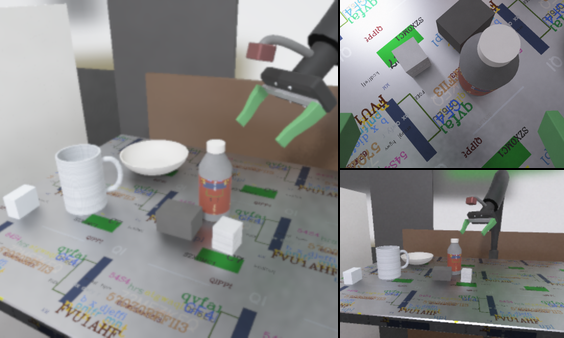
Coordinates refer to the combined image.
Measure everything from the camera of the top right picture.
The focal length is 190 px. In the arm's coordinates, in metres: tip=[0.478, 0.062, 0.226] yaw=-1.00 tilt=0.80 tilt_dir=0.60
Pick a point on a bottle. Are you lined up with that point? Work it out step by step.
Bottle: pixel (488, 60)
Where the gripper would land if lowered vertically: (452, 115)
Error right in the image ~ 0.029 m
Error up in the image ~ 0.043 m
Image right, in the arm's axes = (cos(yaw), sin(yaw)) = (cos(-1.00), sin(-1.00)) = (0.540, -0.841)
Image up, in the arm's axes = (-sin(yaw), cos(yaw)) = (0.841, 0.540)
Move = error right * image right + error up * image up = 0.029 * (0.540, -0.841) + 0.043 * (0.841, 0.540) = (0.052, -0.001) m
Goal = tip + move = (0.478, 0.062) + (0.052, -0.001) = (0.530, 0.061) m
Distance to move = sqrt(0.052**2 + (-0.001)**2) = 0.052 m
Lined up (within 0.02 m)? 0.052 >= 0.02, so no
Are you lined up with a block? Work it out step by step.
Block: pixel (411, 57)
Where the gripper would land if lowered vertically: (452, 115)
Error right in the image ~ -0.051 m
Error up in the image ~ 0.074 m
Image right, in the arm's axes = (cos(yaw), sin(yaw)) = (cos(-1.00), sin(-1.00)) = (0.540, -0.841)
Image up, in the arm's axes = (-sin(yaw), cos(yaw)) = (0.841, 0.540)
Move = error right * image right + error up * image up = -0.051 * (0.540, -0.841) + 0.074 * (0.841, 0.540) = (0.035, 0.083) m
Goal = tip + move = (0.478, 0.062) + (0.035, 0.083) = (0.513, 0.145) m
Distance to move = sqrt(0.035**2 + 0.083**2) = 0.090 m
Lined up (within 0.02 m)? 0.090 >= 0.02, so no
